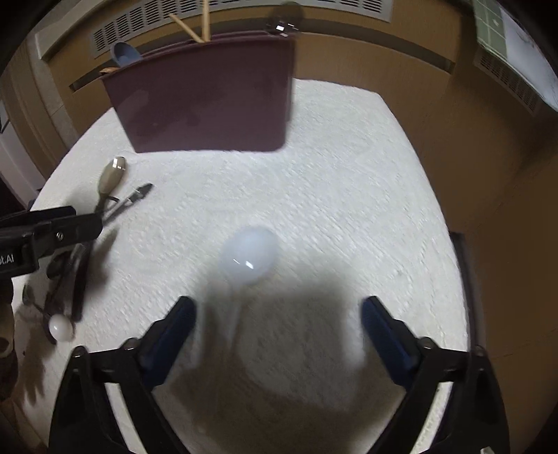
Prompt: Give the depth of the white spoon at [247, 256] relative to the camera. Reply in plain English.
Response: Around 13.1 cm.

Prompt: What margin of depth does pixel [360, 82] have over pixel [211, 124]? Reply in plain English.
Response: Around 13.1 cm, I think.

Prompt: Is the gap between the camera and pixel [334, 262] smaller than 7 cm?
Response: No

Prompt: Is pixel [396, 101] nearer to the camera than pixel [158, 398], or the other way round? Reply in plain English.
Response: Pretty sure it's pixel [158, 398].

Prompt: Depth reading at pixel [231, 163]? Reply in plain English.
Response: About 17.7 cm from the camera.

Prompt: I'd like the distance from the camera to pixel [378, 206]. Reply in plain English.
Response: It's roughly 15.2 cm from the lens.

